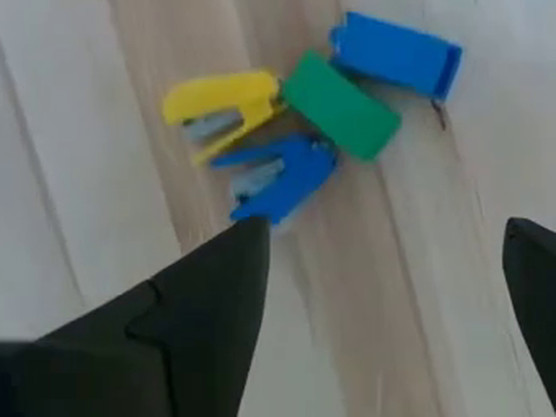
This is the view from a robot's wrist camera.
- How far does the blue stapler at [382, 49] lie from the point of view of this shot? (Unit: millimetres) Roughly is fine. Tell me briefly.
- 158 millimeters.
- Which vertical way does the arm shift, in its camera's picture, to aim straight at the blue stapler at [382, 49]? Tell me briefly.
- Go up.
